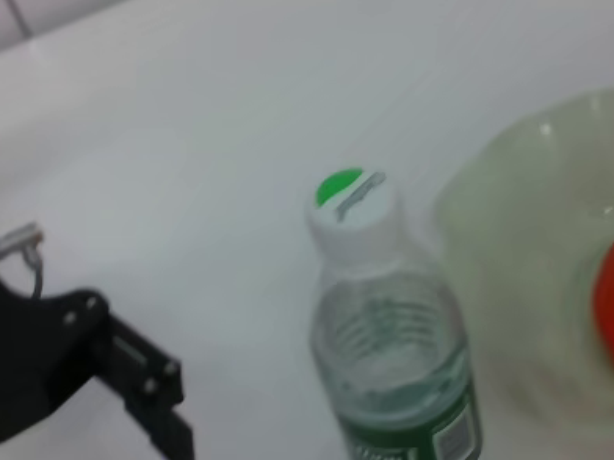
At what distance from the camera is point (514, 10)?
669 mm

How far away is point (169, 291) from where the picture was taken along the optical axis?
1.777 ft

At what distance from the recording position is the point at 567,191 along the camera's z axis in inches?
19.63

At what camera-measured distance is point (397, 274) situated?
324 mm

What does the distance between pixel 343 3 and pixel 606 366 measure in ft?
1.263

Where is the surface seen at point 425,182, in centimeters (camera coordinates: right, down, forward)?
(7.0, -2.9, 56.2)

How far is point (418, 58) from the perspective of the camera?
0.652 meters

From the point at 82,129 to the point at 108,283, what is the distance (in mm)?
163

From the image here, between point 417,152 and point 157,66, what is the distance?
0.767 ft

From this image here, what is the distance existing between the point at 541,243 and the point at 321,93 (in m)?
0.217

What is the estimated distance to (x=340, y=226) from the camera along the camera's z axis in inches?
11.93

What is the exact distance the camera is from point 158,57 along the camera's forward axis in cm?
72.2

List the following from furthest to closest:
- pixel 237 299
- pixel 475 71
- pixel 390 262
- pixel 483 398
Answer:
pixel 475 71 → pixel 237 299 → pixel 483 398 → pixel 390 262

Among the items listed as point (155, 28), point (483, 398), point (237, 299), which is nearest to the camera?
point (483, 398)

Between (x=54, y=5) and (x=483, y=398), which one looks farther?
(x=54, y=5)

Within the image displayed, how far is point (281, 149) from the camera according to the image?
61.4cm

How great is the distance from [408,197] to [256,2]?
0.883 ft

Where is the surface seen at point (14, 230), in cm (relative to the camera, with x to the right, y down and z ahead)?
(-18.4, 0.1, 61.2)

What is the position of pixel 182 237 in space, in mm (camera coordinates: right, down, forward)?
(-75, 4, 574)

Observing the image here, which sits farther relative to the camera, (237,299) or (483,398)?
(237,299)

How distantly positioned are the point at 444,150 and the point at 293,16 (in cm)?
20.7

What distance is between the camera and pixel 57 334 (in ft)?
1.066

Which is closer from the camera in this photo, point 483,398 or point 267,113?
point 483,398
